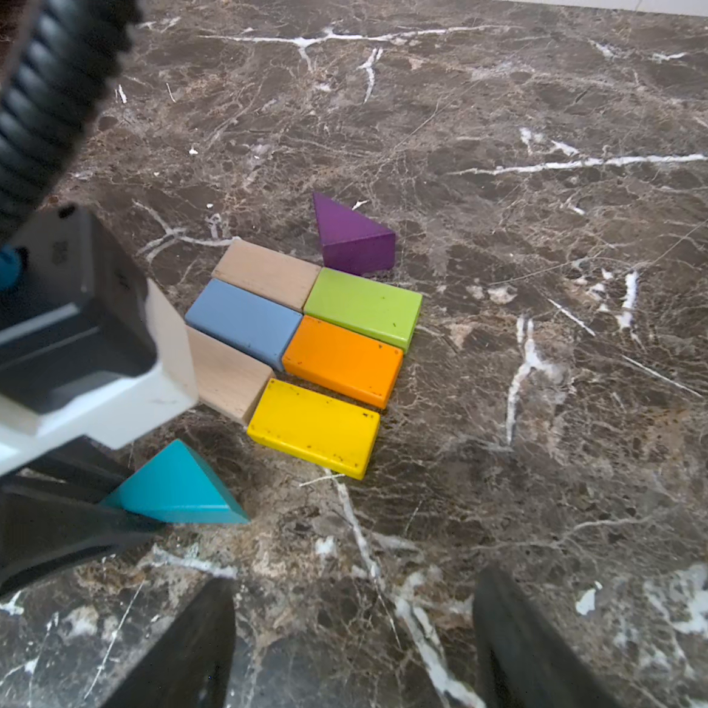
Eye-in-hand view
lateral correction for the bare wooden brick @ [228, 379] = left
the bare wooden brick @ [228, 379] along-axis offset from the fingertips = 0.12 m
